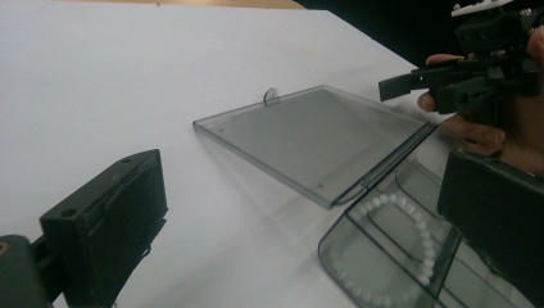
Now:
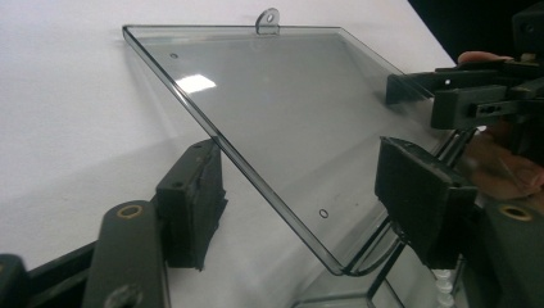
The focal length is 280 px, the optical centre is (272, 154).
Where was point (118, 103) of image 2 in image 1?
[201, 159]
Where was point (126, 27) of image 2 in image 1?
[194, 122]
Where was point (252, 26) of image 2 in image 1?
[261, 102]
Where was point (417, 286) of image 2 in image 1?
[420, 241]
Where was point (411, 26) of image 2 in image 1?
[386, 65]
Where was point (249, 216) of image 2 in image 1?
[285, 207]
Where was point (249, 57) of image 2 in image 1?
[265, 119]
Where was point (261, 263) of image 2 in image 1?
[298, 231]
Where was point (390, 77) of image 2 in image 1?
[369, 107]
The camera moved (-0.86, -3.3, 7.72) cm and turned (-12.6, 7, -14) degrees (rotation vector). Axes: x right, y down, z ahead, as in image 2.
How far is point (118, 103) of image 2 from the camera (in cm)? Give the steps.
In image 1: (201, 159)
Lens distortion: small
Without the rotation = (201, 159) rotated by (12.6, -7, 14) degrees = (170, 73)
Shift in x = 170 - 118 = 52 px
Pixels from centre = 170 - 272 = -102 px
Depth = (focal length * move right - pixels from centre * move ahead) / shift = (280 * (-0.86) - (-102) * 7.72) / 52 = (-240.8 - (-787.44)) / 52 = 546.64 / 52 = 10.5 cm
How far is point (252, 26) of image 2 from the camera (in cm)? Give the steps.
In image 1: (261, 102)
Lens distortion: small
Without the rotation = (261, 102) rotated by (12.6, -7, 14) degrees = (247, 29)
Shift in x = 247 - 252 = -5 px, too small to triangulate
Estimated depth ~ 17.5 cm
